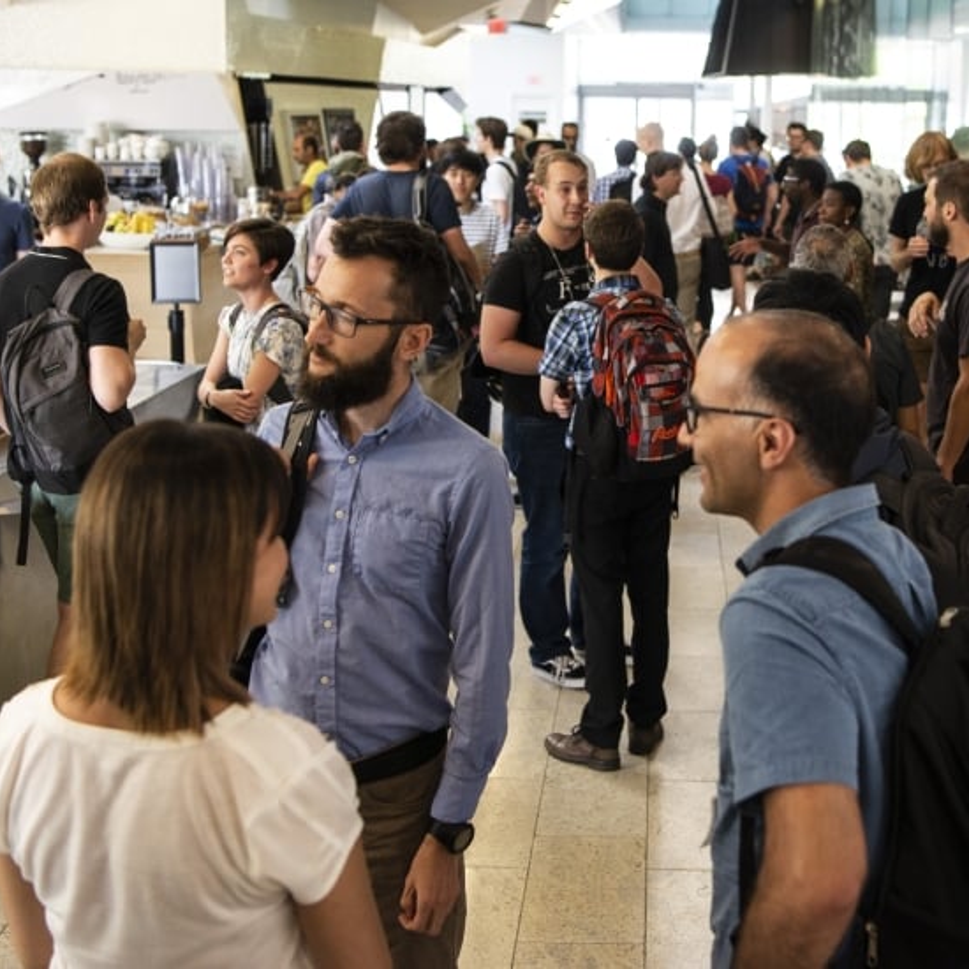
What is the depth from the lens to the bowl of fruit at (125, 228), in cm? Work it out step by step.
Edges: (103, 231), (155, 231)
Physical size across the line of sight ≈ 35.9 cm
Size in the image = 155 - 103 = 52 px
Focal length ≈ 1600 px
Depth = focal length · physical size / size in the image = 1600 · 35.9 / 52 = 1104.6 cm
